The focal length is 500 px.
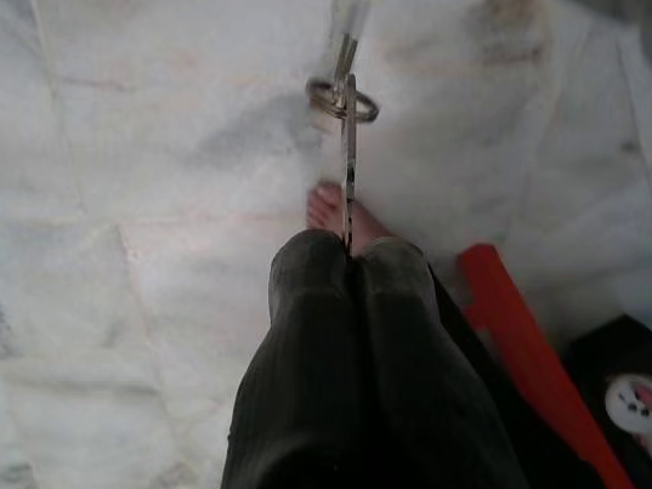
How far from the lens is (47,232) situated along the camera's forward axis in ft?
2.18

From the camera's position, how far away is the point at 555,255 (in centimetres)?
83.1

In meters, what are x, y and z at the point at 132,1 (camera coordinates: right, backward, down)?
(-0.214, -0.533, -0.269)

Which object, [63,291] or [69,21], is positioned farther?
[63,291]

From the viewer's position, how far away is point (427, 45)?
0.60 meters

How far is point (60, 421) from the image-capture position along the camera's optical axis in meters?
0.84

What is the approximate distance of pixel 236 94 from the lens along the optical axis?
602mm

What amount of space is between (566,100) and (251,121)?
1.397 ft

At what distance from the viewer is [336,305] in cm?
7.4

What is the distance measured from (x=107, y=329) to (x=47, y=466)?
0.36 meters

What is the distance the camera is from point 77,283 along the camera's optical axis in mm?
713

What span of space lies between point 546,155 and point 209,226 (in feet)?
1.62

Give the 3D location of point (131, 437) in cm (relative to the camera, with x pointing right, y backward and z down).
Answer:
(-35.8, -88.8, 35.7)

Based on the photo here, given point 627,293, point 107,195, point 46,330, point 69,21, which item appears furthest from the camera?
point 627,293

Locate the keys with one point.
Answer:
[342, 98]

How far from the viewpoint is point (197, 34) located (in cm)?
56.0

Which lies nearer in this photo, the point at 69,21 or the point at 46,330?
the point at 69,21

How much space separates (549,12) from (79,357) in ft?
2.75
